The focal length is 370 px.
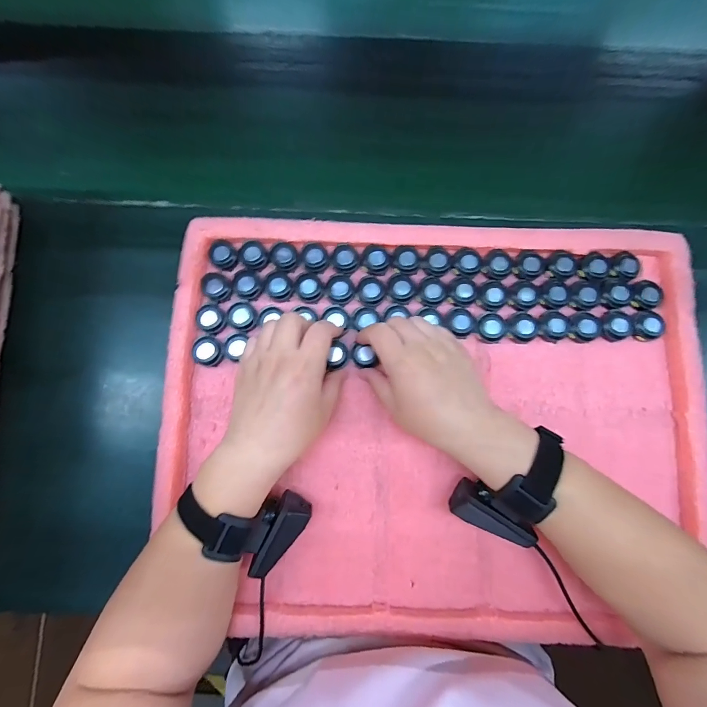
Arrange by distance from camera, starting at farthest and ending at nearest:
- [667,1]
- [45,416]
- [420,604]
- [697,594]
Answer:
[667,1], [45,416], [420,604], [697,594]

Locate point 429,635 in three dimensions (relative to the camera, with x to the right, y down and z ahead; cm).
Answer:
(6.5, 24.4, 31.6)

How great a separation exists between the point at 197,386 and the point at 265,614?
8.37 inches

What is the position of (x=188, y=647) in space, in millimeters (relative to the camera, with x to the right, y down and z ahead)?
(-125, 222, 277)

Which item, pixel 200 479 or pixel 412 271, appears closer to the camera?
pixel 200 479

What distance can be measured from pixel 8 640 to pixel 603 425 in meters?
0.822

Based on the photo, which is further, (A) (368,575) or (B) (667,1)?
(B) (667,1)

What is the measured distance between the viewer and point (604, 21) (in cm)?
68.4

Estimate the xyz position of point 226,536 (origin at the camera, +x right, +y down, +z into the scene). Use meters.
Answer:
(-0.092, 0.133, 0.265)

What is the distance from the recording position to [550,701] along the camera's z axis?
0.799 feet

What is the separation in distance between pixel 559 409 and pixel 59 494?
21.72 inches

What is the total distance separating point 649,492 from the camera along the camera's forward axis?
0.346 m

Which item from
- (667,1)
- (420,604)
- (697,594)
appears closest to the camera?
(697,594)

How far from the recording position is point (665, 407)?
0.355m

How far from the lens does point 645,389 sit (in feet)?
1.173

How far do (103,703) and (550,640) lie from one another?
348 millimetres

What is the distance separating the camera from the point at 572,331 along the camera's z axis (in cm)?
36.0

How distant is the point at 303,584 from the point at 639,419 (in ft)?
1.171

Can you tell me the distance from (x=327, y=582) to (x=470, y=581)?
0.429 feet

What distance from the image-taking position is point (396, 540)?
13.34 inches

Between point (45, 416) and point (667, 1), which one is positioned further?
point (667, 1)

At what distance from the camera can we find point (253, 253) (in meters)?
0.361

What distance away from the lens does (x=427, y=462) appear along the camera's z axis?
0.346 metres
